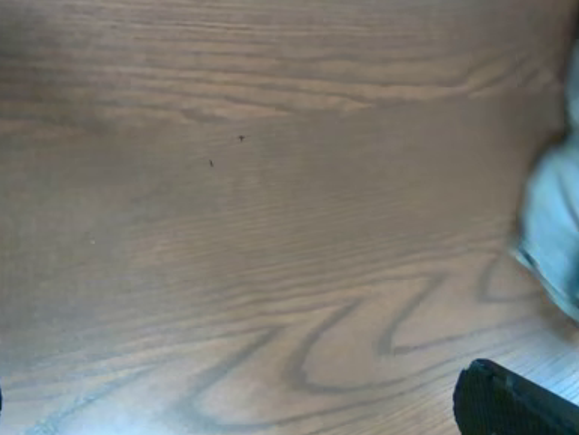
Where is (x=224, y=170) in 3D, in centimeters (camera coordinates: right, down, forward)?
(-5.6, -3.9, 41.0)

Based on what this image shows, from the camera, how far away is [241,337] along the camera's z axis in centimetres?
38.9

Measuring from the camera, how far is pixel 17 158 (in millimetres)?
326

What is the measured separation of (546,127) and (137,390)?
0.588m

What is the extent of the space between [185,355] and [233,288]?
0.066 m

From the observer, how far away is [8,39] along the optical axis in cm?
33.8

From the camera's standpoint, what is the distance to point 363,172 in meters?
0.487

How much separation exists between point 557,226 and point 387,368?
30.1 cm

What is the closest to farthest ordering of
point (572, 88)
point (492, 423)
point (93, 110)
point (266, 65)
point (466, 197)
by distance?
1. point (492, 423)
2. point (93, 110)
3. point (266, 65)
4. point (466, 197)
5. point (572, 88)

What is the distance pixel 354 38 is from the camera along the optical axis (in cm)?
51.7

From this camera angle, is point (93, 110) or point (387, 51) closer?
point (93, 110)

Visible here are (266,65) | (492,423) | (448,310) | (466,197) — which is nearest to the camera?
(492,423)

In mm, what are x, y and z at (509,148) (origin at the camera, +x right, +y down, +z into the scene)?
(257, -82, 611)

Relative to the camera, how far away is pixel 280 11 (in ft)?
1.556

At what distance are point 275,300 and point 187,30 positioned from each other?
24.5 cm

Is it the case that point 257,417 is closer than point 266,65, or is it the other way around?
point 257,417

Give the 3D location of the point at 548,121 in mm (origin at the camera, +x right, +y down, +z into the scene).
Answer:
(327, -123, 663)

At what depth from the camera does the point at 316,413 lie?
410mm

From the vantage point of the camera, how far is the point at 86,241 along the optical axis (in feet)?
1.119

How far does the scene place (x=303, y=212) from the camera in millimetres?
442

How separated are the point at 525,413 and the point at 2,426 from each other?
0.323 meters

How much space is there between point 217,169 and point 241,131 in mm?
44

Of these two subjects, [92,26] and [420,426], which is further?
[420,426]
